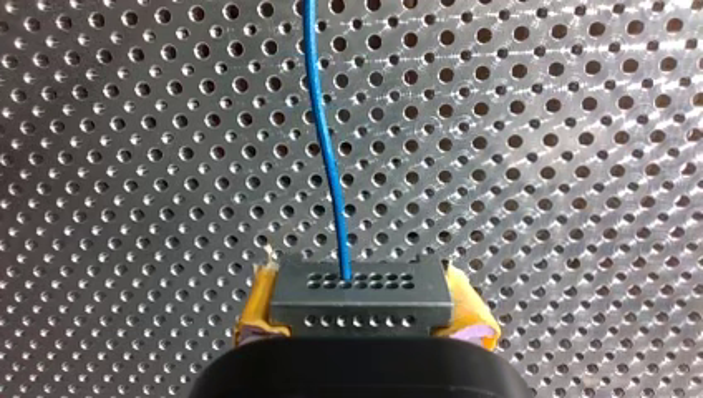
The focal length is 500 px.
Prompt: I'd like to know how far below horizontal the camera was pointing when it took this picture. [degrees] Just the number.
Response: 71

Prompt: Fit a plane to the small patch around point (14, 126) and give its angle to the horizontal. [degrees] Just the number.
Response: 0

